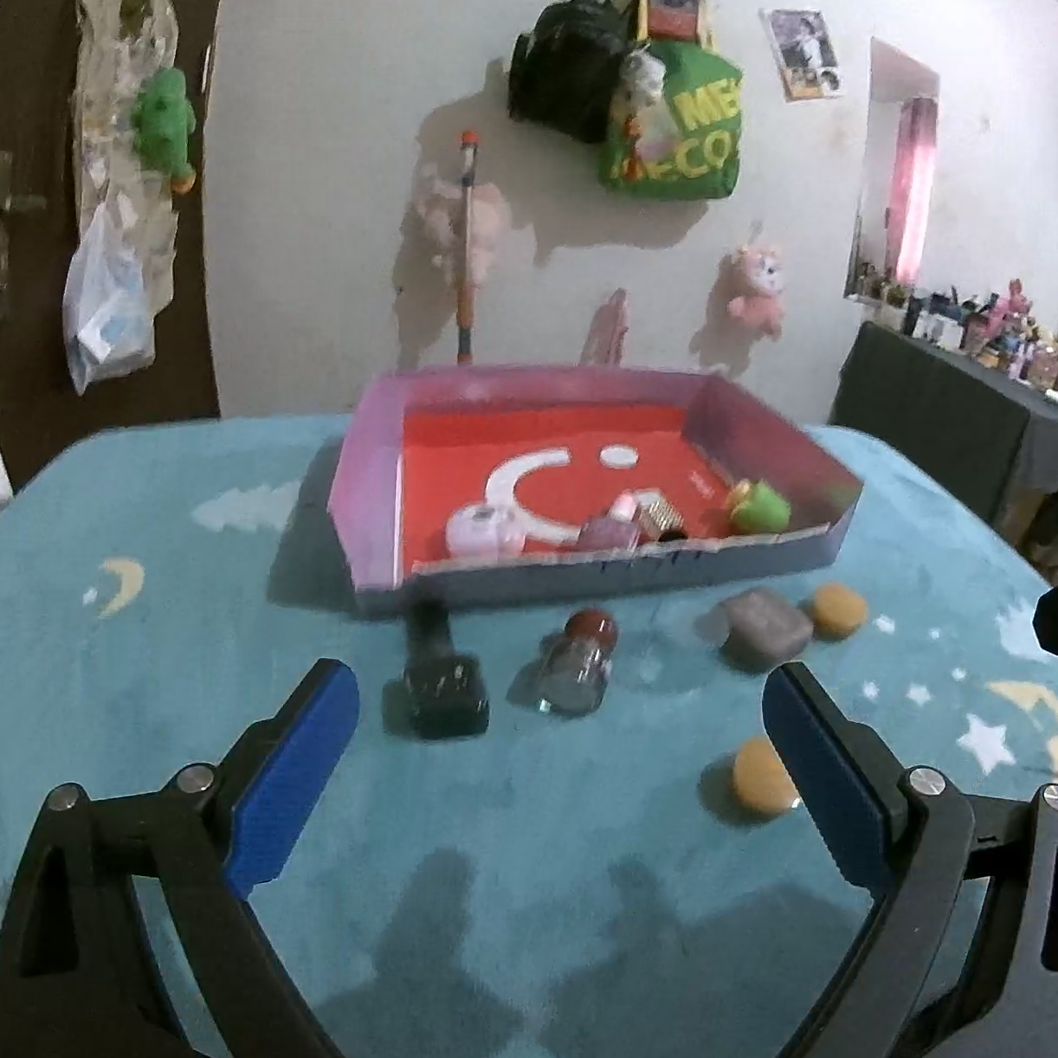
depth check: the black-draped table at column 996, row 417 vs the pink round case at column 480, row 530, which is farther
the black-draped table

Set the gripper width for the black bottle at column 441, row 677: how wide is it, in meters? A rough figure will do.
0.04 m

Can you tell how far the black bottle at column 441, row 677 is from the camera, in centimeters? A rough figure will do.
22 cm

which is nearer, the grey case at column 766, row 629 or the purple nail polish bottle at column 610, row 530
the grey case

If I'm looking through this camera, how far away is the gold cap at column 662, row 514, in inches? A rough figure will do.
13 in

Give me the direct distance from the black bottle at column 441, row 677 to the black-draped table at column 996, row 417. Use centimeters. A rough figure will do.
127 cm

